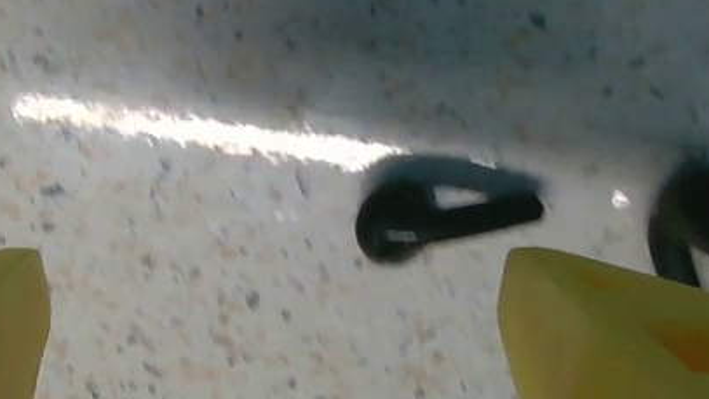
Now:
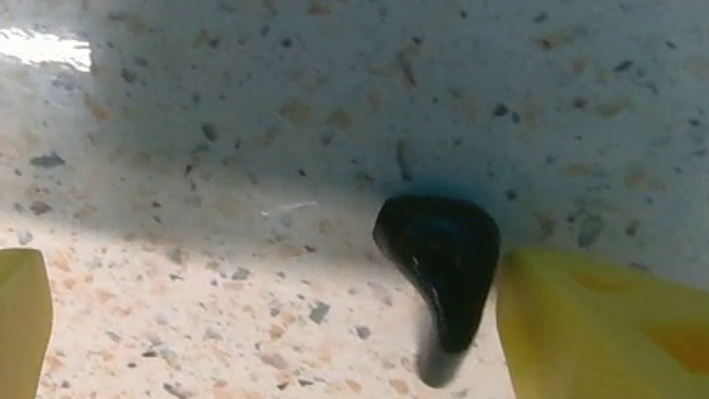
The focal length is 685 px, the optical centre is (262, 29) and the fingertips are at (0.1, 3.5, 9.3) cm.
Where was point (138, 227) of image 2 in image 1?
[119, 238]
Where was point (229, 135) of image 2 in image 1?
[179, 166]
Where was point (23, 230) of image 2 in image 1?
[36, 245]
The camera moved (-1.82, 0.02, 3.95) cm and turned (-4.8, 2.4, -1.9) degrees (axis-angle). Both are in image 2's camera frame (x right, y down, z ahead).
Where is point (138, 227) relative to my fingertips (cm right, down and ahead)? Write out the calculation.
Match in image 1: (119, 238)
Lens distortion: small
Corrected for the turn = (119, 238) rotated by (4.8, -2.4, 1.9) degrees = (86, 173)
Parallax in y = 173 - 227 = -54 px
Pixels from centre = 173 - 29 = 144 px
Depth = (focal length × move down - pixels from centre × move ahead) / parallax = (685 × 0.02 - 144 × 3.95) / (-54) = (13.7 - 568.8) / (-54) = -555.1 / (-54) = 10.3 cm
Right of the camera = (x - centre x) × depth / focal length = (138 - 262) × 10.3 / 685 = -1.9 cm
Down from the camera = (y - centre y) × depth / focal length = (227 - 29) × 10.3 / 685 = 3.0 cm
Offset = (right, down, depth) - fingertips = (-1.9, 3.0, 10.3) - (0.1, 3.5, 9.3) = (-2.0, -0.5, 1.0) cm
Between the fingers? maybe
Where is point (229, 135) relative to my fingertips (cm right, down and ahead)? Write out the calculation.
Match in image 1: (179, 166)
Lens distortion: small
Corrected for the turn = (179, 166) rotated by (4.8, -2.4, 1.9) degrees = (147, 105)
Parallax in x = 147 - 229 = -82 px
Pixels from centre = 147 - 262 = -115 px
Depth = (focal length × move right - pixels from centre × move ahead) / parallax = (685 × (-1.82) - (-115) × 3.95) / (-82) = (-1246.7 - (-454.25)) / (-82) = -792.45 / (-82) = 9.7 cm
Right of the camera = (x - centre x) × depth / focal length = (229 - 262) × 9.7 / 685 = -0.5 cm
Down from the camera = (y - centre y) × depth / focal length = (135 - 29) × 9.7 / 685 = 1.5 cm
Offset = (right, down, depth) - fingertips = (-0.5, 1.5, 9.7) - (0.1, 3.5, 9.3) = (-0.6, -2.0, 0.4) cm
Between the fingers? maybe
